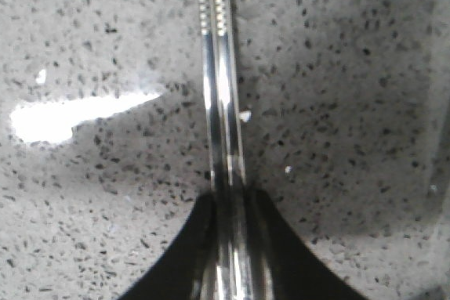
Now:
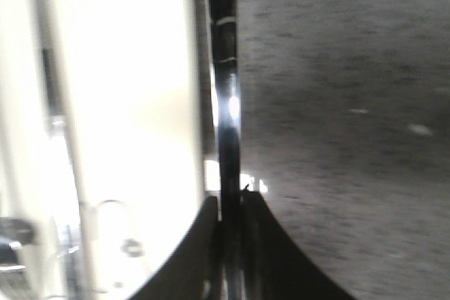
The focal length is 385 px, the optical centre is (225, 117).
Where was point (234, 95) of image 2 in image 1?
moved
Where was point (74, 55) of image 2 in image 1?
out of view
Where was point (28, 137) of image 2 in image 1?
out of view
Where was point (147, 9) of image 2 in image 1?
out of view
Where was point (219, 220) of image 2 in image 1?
on the gripper
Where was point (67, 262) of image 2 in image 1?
out of view
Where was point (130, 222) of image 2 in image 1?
out of view
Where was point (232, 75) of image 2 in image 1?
moved
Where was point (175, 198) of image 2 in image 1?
out of view
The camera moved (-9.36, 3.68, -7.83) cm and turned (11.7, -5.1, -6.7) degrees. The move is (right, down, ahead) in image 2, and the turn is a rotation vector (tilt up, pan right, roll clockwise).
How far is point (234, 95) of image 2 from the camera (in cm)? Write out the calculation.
In image 1: it moved, so can't triangulate
Depth ~ 10.2 cm
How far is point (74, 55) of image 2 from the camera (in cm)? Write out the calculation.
In image 1: out of view, so can't triangulate
Depth ~ 20.6 cm
